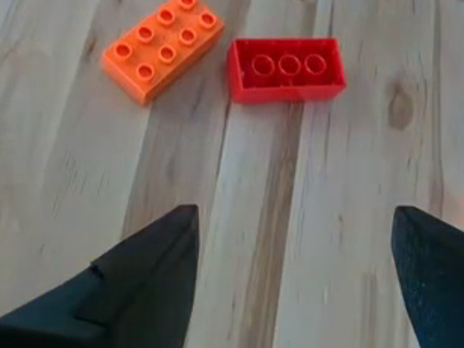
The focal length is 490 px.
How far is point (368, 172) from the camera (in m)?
0.300
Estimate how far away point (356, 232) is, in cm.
28.8
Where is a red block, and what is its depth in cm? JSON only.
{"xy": [277, 68], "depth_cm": 27.8}
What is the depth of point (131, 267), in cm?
7.5
